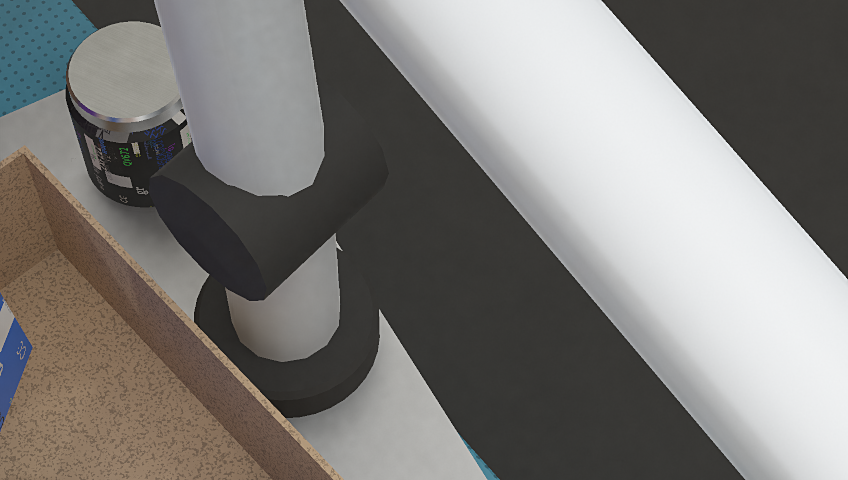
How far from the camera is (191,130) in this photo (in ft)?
2.770

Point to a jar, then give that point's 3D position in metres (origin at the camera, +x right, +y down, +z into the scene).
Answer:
(125, 108), at (-0.189, -0.083, 1.034)

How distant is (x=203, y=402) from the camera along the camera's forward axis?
1.036m

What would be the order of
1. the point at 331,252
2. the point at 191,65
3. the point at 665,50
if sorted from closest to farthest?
1. the point at 191,65
2. the point at 331,252
3. the point at 665,50

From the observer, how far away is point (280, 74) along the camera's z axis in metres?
0.787

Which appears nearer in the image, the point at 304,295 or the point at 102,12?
the point at 304,295

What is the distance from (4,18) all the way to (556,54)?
0.758m

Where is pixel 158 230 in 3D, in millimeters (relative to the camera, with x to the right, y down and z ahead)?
(-181, -6, 1110)

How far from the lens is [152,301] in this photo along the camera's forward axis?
97.1 centimetres

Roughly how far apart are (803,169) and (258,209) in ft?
3.769

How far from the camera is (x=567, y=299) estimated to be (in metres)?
1.786

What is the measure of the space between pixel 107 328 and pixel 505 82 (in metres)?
0.588

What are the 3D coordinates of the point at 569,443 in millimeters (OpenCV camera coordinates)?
(152, 212, 1700)

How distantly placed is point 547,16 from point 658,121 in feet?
0.167

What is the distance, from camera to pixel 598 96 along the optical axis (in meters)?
0.535

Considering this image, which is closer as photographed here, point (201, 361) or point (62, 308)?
point (201, 361)

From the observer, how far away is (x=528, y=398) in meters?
1.725

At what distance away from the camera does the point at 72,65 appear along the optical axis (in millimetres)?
1050
